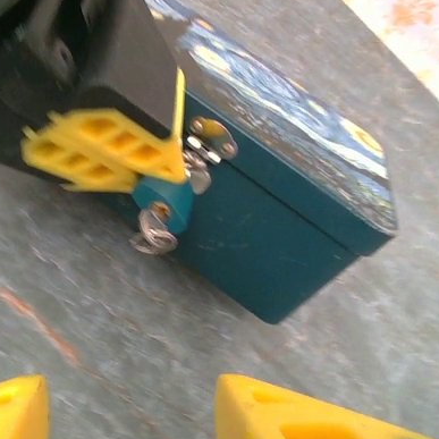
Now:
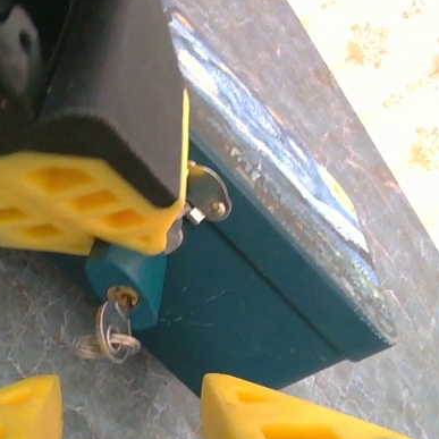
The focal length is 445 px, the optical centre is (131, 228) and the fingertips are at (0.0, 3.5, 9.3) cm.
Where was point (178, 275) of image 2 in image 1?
[214, 208]
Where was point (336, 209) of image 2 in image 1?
[354, 148]
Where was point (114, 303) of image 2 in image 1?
[151, 212]
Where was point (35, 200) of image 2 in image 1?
[88, 145]
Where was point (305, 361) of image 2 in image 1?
[325, 262]
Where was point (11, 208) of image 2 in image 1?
[77, 154]
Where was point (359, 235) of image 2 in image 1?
[378, 167]
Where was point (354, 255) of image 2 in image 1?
[364, 178]
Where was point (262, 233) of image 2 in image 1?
[264, 161]
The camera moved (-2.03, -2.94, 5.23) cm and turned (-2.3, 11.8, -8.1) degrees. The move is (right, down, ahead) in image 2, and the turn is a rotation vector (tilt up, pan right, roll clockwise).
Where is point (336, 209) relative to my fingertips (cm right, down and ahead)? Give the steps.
In image 1: (354, 148)
Lens distortion: small
With the camera's turn undone = (354, 148) rotated by (2.3, -11.8, 8.1) degrees = (259, 160)
Shift in x = 259 - 336 = -77 px
Pixels from centre = 259 - 131 = 128 px
Depth = (focal length · move right - pixels from centre · move ahead) / shift = (445 · (-2.03) - 128 · 5.23) / (-77) = (-903.35 - 669.44) / (-77) = -1572.79 / (-77) = 20.4 cm
Right of the camera = (x - centre x) · depth / focal length = (336 - 131) · 20.4 / 445 = 9.4 cm
Down from the camera = (y - centre y) · depth / focal length = (209 - 228) · 20.4 / 445 = -0.9 cm
Offset = (right, down, depth) - fingertips = (9.4, -0.9, 20.4) - (0.0, 3.5, 9.3) = (9.4, -4.4, 11.1) cm
Between the fingers? no
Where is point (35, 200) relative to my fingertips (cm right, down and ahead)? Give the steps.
In image 1: (88, 145)
Lens distortion: small
With the camera's turn undone = (88, 145) rotated by (2.3, -11.8, 8.1) degrees = (6, 110)
Shift in y = 110 - 200 = -90 px
Pixels from centre = 110 - 228 = -118 px
Depth = (focal length · move down - pixels from centre · move ahead) / shift = (445 · (-2.94) - (-118) · 5.23) / (-90) = (-1308.3 - (-617.14)) / (-90) = -691.16 / (-90) = 7.7 cm
Right of the camera = (x - centre x) · depth / focal length = (35 - 131) · 7.7 / 445 = -1.7 cm
Down from the camera = (y - centre y) · depth / focal length = (200 - 228) · 7.7 / 445 = -0.5 cm
Offset = (right, down, depth) - fingertips = (-1.7, -0.5, 7.7) - (0.0, 3.5, 9.3) = (-1.7, -4.0, -1.6) cm
Between the fingers? no
